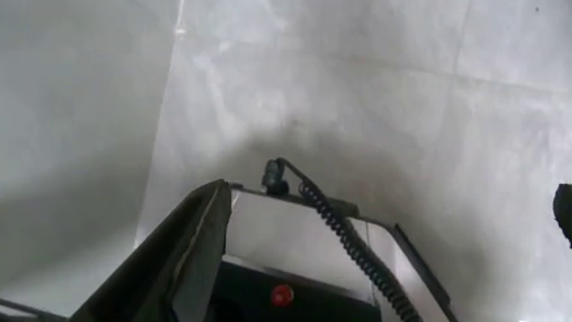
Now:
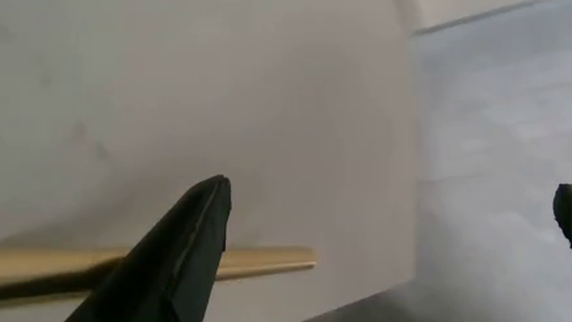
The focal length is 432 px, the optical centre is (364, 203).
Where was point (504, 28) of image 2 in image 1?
out of view
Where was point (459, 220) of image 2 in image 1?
out of view
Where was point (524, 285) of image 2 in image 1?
out of view
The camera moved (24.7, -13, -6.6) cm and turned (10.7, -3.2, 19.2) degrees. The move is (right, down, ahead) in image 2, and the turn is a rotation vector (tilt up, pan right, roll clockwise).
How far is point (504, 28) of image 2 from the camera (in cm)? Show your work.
Same point in image 1: out of view, so can't triangulate
Estimated depth ≈ 75.7 cm
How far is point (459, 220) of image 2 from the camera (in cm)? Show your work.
Same point in image 1: out of view, so can't triangulate
Estimated depth ≈ 74.0 cm
